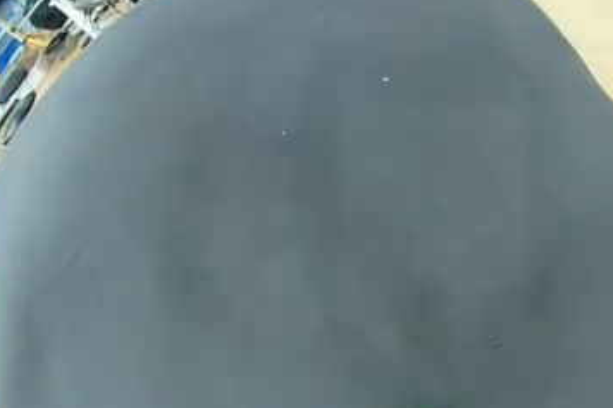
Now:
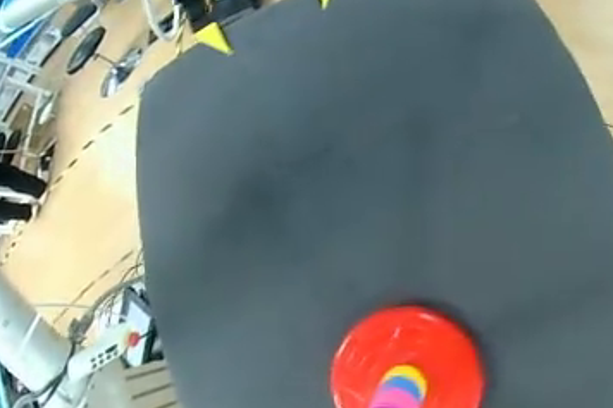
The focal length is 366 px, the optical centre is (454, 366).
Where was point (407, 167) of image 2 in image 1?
[158, 269]
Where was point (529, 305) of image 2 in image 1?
out of view
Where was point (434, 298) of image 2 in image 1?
out of view
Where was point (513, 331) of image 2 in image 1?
out of view
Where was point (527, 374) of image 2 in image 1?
out of view
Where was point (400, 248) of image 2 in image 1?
out of view
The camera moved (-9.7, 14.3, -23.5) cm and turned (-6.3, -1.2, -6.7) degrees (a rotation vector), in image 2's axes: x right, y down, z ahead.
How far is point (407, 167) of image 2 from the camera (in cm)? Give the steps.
Match in image 1: (158, 269)
Lens distortion: too large to triangulate
Depth by eye ≈ 37.8 cm
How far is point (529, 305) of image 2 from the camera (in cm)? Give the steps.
Match in image 1: out of view, so can't triangulate
Depth by eye ≈ 40.9 cm
